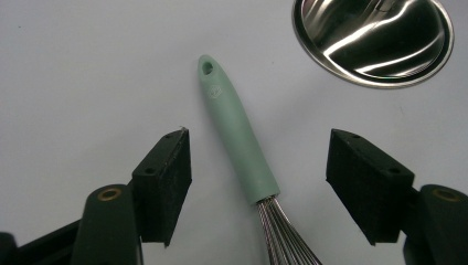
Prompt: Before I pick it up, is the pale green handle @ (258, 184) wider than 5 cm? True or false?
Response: false

